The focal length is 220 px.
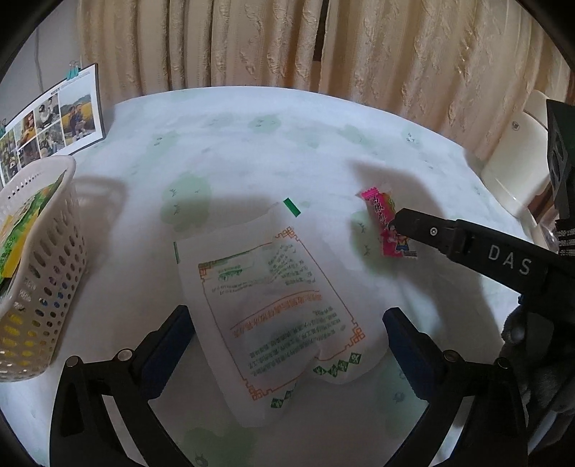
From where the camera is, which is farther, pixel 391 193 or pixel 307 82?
pixel 307 82

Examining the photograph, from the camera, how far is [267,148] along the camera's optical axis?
221 mm

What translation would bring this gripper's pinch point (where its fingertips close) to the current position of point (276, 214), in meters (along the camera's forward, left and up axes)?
(0.013, 0.007, 0.053)

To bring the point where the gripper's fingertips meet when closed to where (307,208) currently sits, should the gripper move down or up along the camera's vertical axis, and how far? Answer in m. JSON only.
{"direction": "up", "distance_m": 0.062}

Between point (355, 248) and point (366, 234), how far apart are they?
19 mm

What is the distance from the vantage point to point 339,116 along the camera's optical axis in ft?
0.962

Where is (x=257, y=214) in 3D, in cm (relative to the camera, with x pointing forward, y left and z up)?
(16.1, 2.2, 2.1)

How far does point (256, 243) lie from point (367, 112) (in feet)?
0.995

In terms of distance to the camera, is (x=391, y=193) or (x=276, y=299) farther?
(x=391, y=193)

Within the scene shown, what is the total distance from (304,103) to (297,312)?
1.016ft

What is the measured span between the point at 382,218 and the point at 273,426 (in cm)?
16.3

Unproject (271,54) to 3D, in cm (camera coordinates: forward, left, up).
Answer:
(49.9, 5.0, 58.8)

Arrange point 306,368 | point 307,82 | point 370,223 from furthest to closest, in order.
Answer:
point 307,82 > point 370,223 > point 306,368

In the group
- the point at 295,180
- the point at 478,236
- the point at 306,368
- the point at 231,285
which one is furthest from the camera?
the point at 295,180

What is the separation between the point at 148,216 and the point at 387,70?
2.814ft

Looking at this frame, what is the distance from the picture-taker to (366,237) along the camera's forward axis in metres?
0.161

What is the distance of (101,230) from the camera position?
0.135m

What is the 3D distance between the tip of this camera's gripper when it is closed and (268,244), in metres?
0.036

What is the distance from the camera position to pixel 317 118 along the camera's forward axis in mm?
288

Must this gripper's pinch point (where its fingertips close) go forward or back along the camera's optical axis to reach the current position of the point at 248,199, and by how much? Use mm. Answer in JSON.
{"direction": "forward", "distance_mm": 40}

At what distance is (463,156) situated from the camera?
0.316 meters

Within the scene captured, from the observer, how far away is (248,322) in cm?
10.1

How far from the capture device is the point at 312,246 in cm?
13.2

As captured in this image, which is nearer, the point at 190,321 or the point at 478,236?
the point at 478,236

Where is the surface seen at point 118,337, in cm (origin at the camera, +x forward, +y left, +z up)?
(9.3, 10.0, -5.5)

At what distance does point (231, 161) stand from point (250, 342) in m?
0.169

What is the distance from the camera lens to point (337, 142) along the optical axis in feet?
0.816
